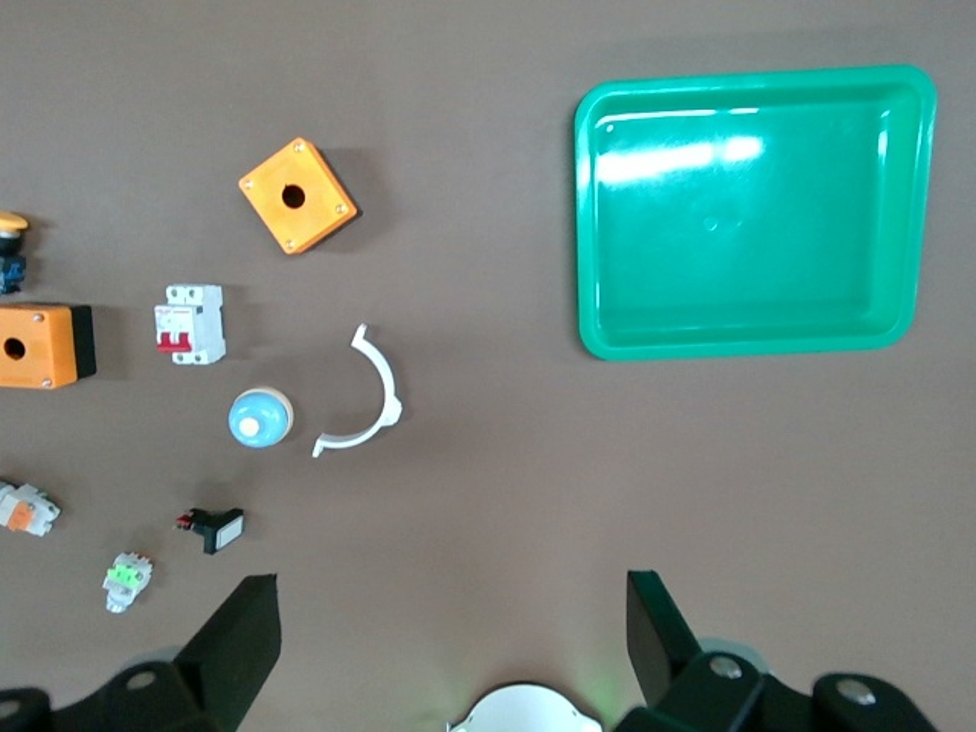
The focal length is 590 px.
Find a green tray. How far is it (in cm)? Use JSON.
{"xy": [751, 205], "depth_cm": 58.5}
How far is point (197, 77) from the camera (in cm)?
57.0
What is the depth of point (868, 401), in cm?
62.6
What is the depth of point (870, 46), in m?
0.552
